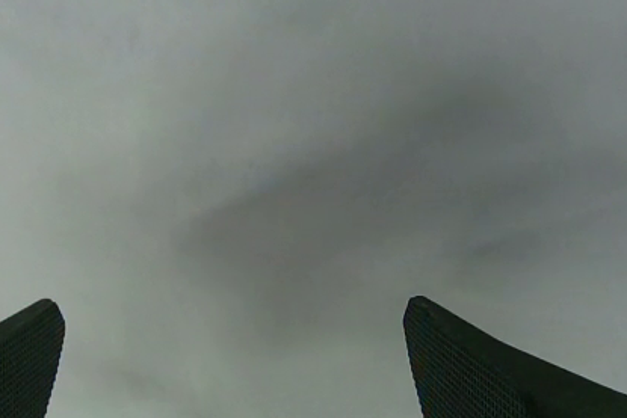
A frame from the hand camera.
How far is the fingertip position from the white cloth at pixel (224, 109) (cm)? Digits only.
6

